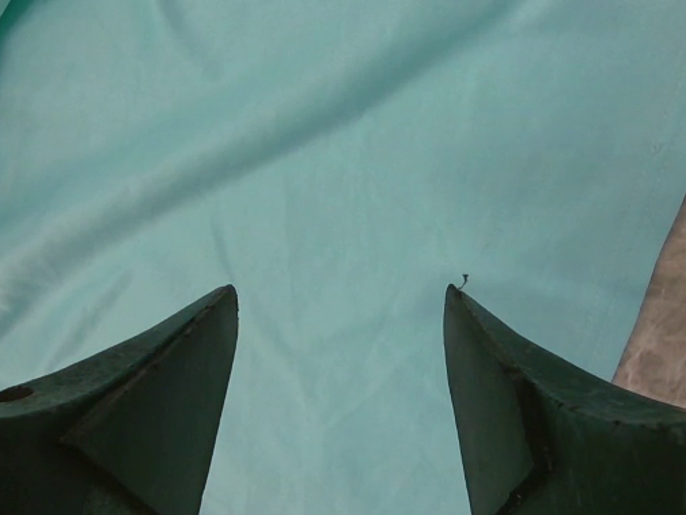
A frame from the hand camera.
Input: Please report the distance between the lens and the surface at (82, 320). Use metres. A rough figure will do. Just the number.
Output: 0.31
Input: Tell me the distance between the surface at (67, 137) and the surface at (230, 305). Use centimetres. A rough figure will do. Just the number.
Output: 20
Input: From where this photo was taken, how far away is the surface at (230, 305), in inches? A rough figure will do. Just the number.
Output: 6
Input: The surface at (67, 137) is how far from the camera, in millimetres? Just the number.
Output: 287
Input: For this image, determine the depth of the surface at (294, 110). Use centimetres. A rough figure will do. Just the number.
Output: 25
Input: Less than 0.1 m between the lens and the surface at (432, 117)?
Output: no
